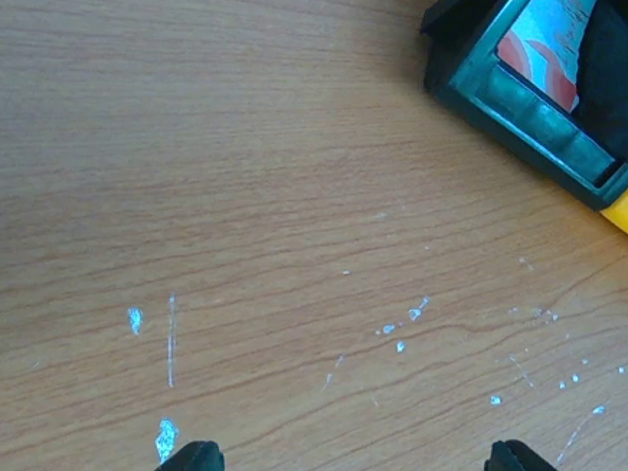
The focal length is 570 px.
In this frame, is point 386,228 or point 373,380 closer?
point 373,380

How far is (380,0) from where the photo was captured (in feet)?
0.918

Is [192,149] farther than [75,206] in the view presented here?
Yes

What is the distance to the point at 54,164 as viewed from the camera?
7.04 inches

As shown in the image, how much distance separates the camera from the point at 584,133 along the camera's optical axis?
26.5 centimetres

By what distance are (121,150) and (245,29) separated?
3.01 inches

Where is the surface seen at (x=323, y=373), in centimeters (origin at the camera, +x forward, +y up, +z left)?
(20.8, -5.2, -0.4)

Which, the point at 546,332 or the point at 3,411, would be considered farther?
the point at 546,332

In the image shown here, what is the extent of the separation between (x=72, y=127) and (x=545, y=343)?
0.770 ft

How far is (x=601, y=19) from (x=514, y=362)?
0.228m

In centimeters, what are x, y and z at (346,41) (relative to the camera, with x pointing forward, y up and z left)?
(26.0, 8.8, -1.5)

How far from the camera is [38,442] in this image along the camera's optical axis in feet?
0.511

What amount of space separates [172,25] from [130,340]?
0.116 metres

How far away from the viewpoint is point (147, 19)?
0.210 m

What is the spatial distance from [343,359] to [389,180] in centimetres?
8.4

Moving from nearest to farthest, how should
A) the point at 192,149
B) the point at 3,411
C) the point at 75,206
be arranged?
1. the point at 3,411
2. the point at 75,206
3. the point at 192,149

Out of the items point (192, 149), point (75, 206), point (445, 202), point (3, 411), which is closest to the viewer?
point (3, 411)

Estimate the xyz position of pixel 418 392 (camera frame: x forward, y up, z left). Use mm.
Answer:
(229, -65, -44)

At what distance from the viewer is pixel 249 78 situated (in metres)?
0.227

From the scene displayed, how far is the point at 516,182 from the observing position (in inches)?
11.83

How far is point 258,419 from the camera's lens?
0.625ft

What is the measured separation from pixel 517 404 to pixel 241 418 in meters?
0.141

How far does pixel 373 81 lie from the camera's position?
0.861ft
